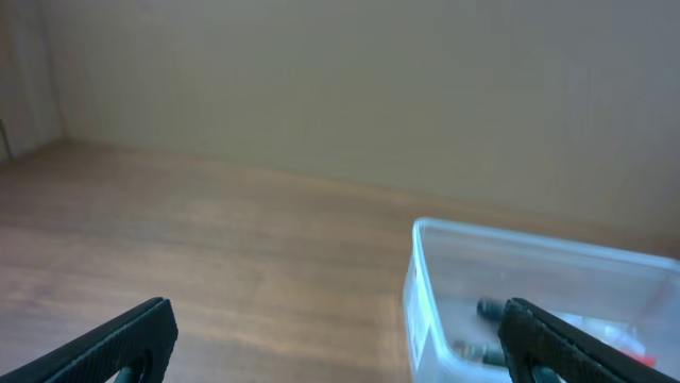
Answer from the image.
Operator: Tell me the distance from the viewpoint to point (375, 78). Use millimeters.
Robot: 568 millimetres
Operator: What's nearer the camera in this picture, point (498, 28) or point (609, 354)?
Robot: point (609, 354)
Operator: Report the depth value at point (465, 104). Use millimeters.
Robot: 578 millimetres
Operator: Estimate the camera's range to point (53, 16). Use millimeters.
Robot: 561 millimetres
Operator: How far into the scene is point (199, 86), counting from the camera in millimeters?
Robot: 597 millimetres
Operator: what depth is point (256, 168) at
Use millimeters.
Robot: 663 millimetres
